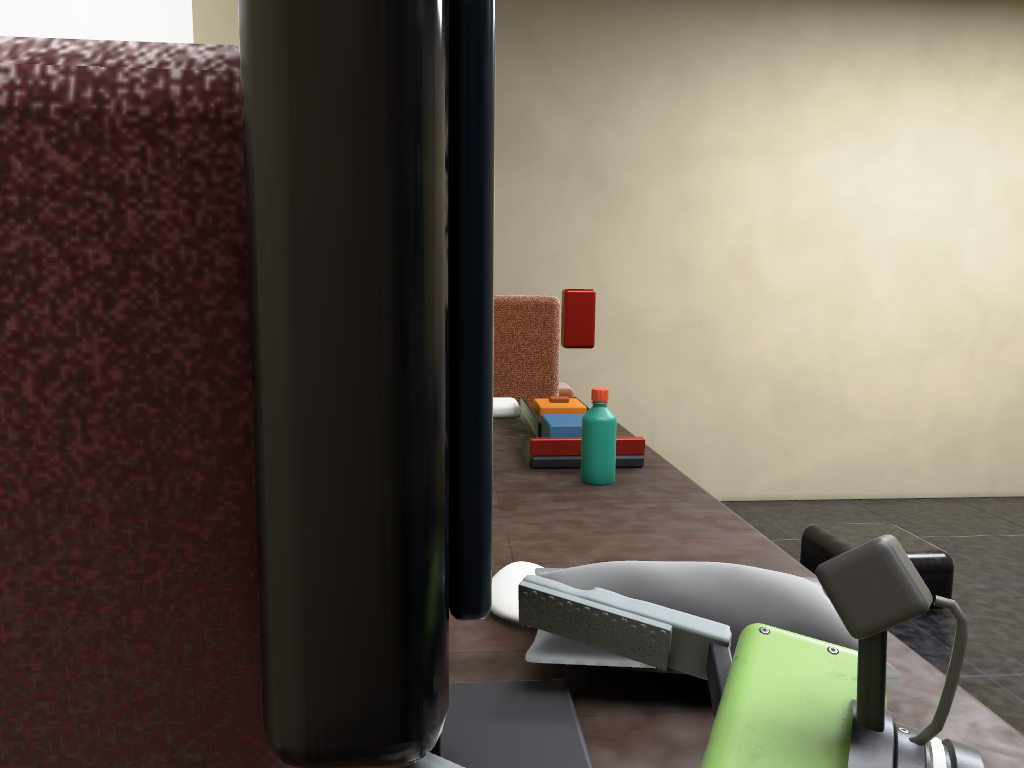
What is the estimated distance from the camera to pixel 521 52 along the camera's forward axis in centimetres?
355.4

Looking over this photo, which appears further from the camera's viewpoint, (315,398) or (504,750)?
(504,750)

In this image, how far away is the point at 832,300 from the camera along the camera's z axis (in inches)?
151.56

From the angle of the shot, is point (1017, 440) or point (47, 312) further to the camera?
point (1017, 440)

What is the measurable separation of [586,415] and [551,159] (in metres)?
2.53

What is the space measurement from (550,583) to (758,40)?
155.96 inches

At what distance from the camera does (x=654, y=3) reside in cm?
358.0

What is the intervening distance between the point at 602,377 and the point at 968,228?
6.869 feet

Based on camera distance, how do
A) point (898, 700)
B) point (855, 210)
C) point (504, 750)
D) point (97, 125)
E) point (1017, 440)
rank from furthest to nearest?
point (1017, 440), point (855, 210), point (898, 700), point (504, 750), point (97, 125)

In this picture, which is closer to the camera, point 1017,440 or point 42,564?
point 42,564

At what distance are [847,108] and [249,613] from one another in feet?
13.61

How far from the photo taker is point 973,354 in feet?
12.98

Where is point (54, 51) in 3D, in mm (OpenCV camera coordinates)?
(-183, -133, 293)

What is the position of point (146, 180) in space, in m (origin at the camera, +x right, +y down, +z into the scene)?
(-0.145, -0.081, 0.290)

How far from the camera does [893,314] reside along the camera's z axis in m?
3.89

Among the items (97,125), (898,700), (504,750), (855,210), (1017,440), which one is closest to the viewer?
(97,125)

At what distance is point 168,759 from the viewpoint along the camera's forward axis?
12.65 inches

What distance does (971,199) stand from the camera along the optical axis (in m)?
3.85

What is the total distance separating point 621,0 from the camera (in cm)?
356.4

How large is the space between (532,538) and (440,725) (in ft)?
2.84

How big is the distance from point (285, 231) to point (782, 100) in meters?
4.02

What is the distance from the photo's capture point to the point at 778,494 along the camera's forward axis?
3.96 meters

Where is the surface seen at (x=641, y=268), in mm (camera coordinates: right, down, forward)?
(660, -589, 3739)
